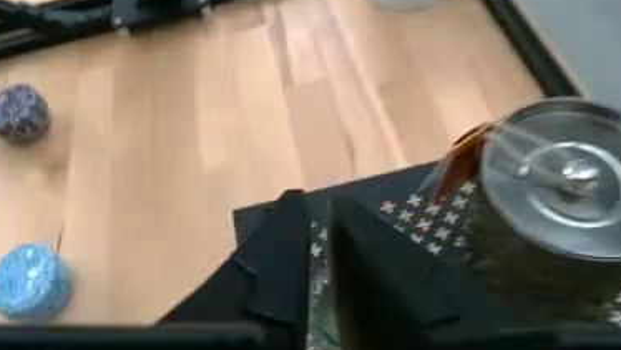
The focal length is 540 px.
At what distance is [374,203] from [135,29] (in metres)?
0.444

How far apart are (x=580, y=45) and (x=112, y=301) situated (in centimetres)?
160.2

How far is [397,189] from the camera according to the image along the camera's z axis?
13.01 inches

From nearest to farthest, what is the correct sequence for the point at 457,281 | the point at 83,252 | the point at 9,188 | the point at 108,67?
the point at 457,281, the point at 83,252, the point at 9,188, the point at 108,67

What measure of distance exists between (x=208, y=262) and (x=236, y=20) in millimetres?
311

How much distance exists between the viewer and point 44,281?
0.435 metres

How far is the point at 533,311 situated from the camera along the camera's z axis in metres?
0.262

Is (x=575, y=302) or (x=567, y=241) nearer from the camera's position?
(x=567, y=241)

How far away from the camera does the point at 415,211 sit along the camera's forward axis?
12.67 inches

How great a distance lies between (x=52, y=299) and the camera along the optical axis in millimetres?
441

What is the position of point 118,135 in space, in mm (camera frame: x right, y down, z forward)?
(-205, -43, 560)

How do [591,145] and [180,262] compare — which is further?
[180,262]

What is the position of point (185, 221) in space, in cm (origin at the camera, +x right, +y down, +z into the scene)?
(-11.6, 4.2, 49.5)

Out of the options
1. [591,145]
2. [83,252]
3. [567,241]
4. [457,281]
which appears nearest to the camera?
[457,281]

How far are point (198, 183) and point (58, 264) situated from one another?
142mm

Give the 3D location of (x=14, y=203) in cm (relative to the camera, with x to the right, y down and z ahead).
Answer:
(-30.0, 2.9, 52.8)

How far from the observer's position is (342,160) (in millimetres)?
510

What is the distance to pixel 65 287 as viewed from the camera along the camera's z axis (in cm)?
45.5

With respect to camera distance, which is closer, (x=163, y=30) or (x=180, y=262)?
(x=180, y=262)

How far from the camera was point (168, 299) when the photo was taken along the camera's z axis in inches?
17.94

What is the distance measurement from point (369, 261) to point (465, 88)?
48.8 centimetres

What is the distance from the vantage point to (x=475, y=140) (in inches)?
9.36
